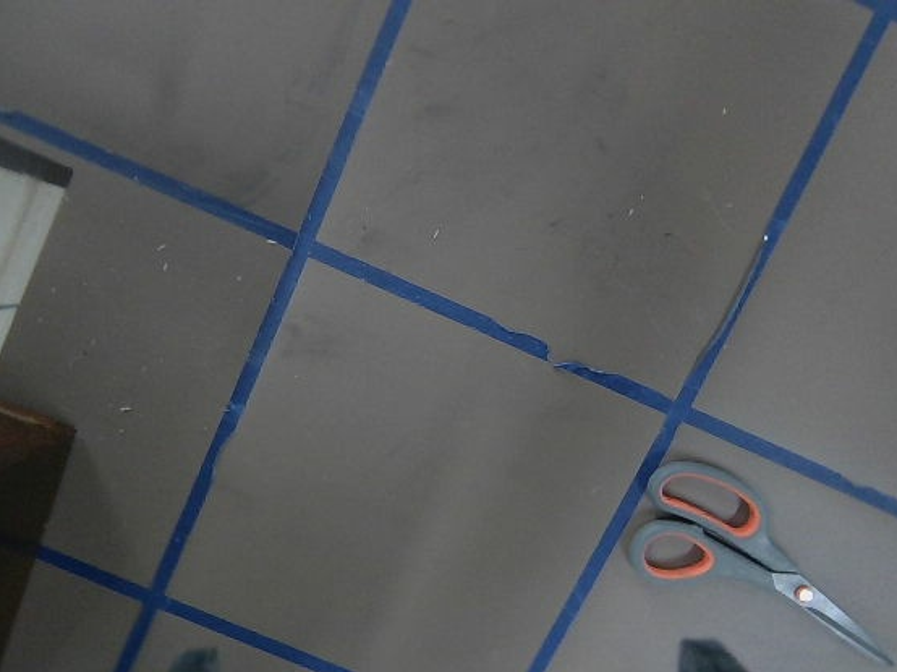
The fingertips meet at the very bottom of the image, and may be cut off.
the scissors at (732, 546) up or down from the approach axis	down
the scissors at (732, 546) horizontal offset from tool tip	right 19.3 cm
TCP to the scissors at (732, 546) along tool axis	29.0 cm
